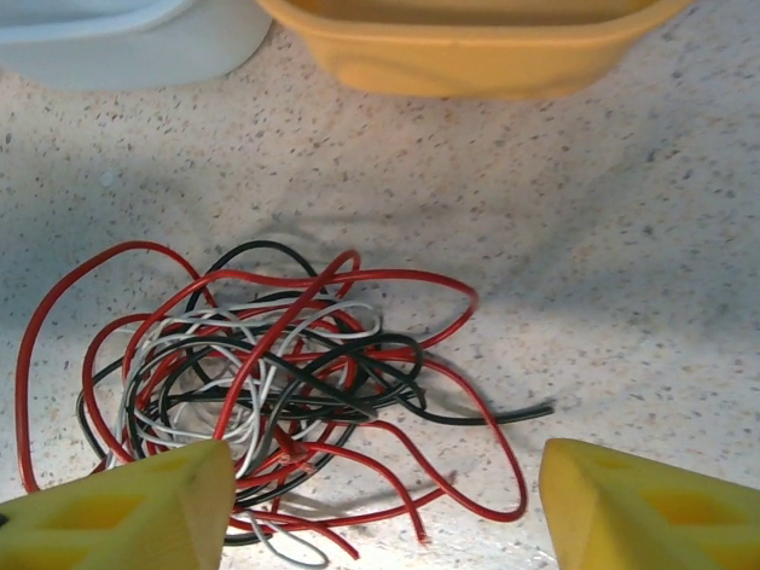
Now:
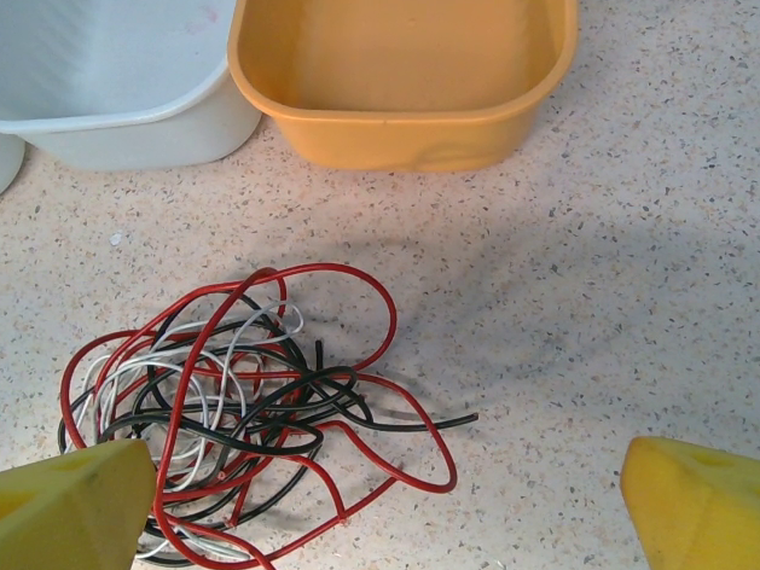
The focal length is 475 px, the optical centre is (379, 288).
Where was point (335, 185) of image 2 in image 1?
[372, 112]
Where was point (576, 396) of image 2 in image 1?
[662, 389]
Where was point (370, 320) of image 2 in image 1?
[417, 289]
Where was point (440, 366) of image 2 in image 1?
[501, 347]
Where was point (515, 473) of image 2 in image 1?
hidden
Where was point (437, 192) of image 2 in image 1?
[504, 125]
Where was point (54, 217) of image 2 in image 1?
[30, 150]
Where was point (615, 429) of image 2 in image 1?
[705, 428]
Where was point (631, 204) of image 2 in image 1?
[759, 146]
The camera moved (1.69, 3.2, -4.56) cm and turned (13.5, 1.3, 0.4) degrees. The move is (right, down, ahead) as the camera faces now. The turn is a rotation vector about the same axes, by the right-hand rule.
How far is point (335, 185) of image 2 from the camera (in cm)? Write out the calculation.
In image 1: (372, 112)
Lens distortion: small
With the camera's turn undone = (372, 112) rotated by (-13.5, -1.3, -0.4) degrees = (361, 231)
Disparity in y = 231 - 185 = 46 px
Pixels from centre = 231 - 288 = -57 px
Depth = (focal length * move down - pixels from centre * move ahead) / disparity = (475 * 3.2 - (-57) * (-4.56)) / 46 = (1520 - 259.92) / 46 = 1260.08 / 46 = 27.4 cm
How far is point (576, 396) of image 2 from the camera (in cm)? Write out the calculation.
In image 1: (662, 389)
Lens distortion: small
With the camera's turn undone = (662, 389) rotated by (-13.5, -1.3, -0.4) degrees = (671, 510)
Disparity in y = 510 - 396 = 114 px
Pixels from centre = 510 - 288 = 222 px
Depth = (focal length * move down - pixels from centre * move ahead) / disparity = (475 * 3.2 - 222 * (-4.56)) / 114 = (1520 - (-1012.32)) / 114 = 2532.32 / 114 = 22.2 cm
